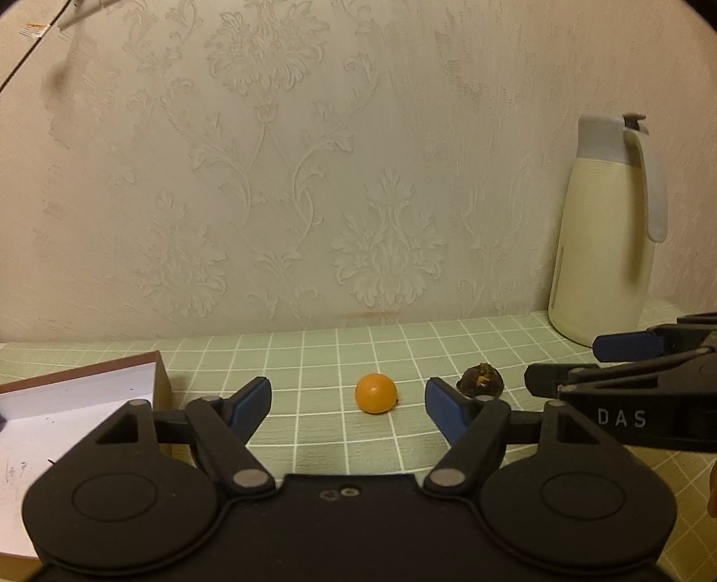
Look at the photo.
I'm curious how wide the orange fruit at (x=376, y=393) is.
3.5 centimetres.
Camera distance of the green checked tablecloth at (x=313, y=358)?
34.2 centimetres.
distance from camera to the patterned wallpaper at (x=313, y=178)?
35.2 centimetres.
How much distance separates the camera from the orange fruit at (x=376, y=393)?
25.4 centimetres.
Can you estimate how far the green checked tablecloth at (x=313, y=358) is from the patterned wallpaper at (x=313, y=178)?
19.5 centimetres.
